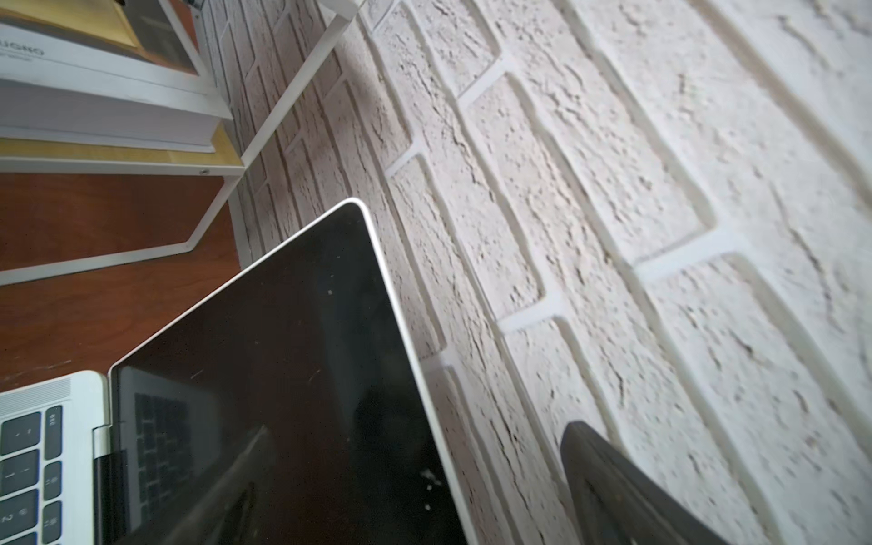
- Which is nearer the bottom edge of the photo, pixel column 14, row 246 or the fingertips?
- the fingertips
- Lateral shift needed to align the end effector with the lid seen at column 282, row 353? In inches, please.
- left 2.4 inches
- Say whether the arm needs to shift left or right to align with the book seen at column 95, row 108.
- left
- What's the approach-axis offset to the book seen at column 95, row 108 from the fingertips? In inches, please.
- 5.7 inches
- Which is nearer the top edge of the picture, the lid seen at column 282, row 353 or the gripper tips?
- the lid seen at column 282, row 353
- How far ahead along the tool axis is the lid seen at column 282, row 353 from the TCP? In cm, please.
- 4.2 centimeters
